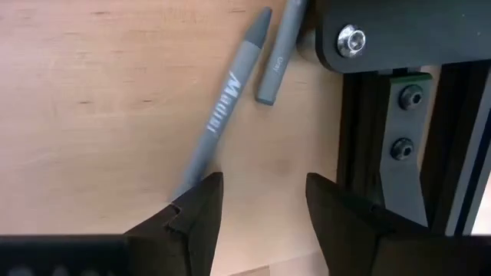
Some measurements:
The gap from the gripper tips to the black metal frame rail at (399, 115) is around 2.2 inches.
